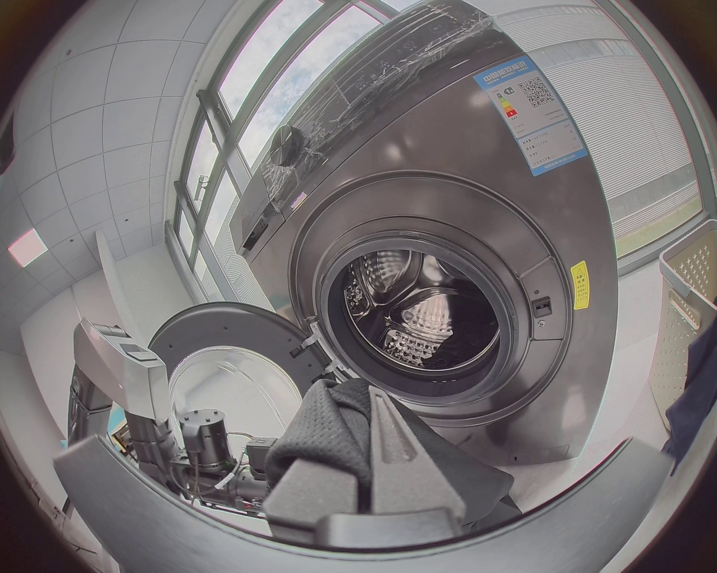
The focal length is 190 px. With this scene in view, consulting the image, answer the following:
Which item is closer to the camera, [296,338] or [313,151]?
[313,151]

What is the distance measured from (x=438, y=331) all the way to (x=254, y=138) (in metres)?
1.797

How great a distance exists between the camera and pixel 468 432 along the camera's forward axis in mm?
299

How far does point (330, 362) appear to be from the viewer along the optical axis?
0.418 meters

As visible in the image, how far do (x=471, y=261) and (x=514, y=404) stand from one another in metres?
0.255

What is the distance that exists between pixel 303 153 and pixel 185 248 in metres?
3.996

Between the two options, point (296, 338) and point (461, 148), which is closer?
point (461, 148)

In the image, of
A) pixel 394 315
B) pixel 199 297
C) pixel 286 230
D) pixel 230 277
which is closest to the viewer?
pixel 286 230

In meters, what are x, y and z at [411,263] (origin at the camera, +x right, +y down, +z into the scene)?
(0.144, -0.064, 0.527)

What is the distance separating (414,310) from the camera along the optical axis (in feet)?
1.987

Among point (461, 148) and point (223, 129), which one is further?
point (223, 129)

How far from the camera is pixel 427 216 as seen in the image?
20.2cm

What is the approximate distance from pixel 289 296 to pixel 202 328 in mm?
187

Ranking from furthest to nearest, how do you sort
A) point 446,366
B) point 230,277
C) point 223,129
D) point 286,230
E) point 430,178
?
point 230,277
point 223,129
point 446,366
point 286,230
point 430,178

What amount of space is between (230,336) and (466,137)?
457 millimetres

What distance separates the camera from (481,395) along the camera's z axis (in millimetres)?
252

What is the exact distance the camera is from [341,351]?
0.383 meters

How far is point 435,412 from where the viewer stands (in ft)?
1.108

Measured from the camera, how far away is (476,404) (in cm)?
27.7

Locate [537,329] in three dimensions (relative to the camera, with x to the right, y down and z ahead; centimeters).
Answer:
(21.2, 5.2, 17.9)

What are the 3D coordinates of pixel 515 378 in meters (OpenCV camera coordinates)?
(0.225, 0.133, 0.218)

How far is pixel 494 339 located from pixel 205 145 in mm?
2678

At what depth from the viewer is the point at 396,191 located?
0.202 metres
